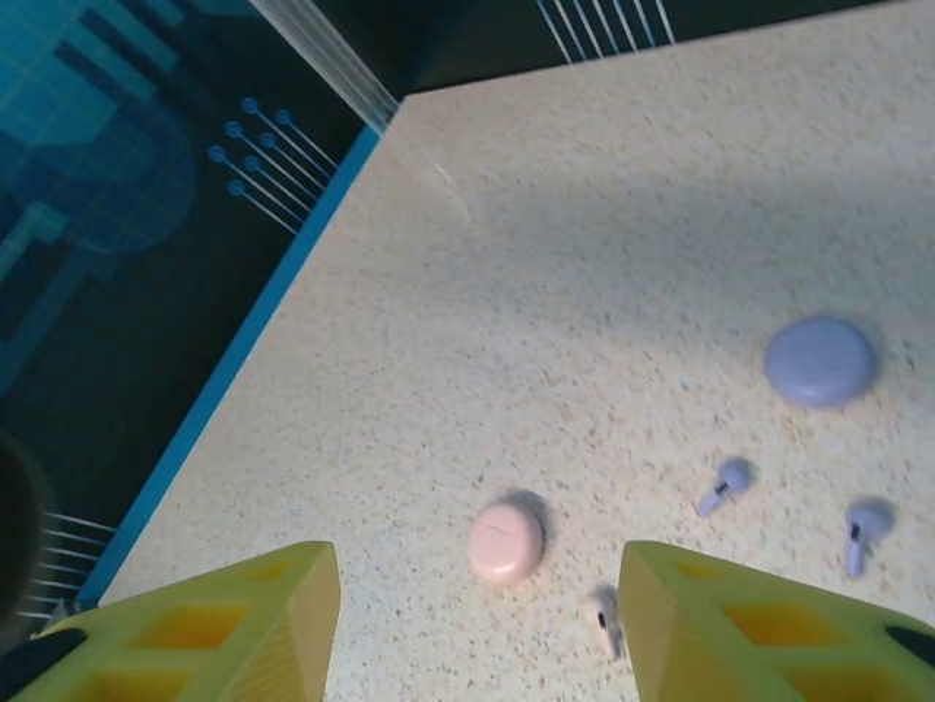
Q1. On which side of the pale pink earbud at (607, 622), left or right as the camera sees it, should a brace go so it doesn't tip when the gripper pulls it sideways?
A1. left

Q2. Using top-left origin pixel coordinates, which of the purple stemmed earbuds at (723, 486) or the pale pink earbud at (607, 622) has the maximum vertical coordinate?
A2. the pale pink earbud

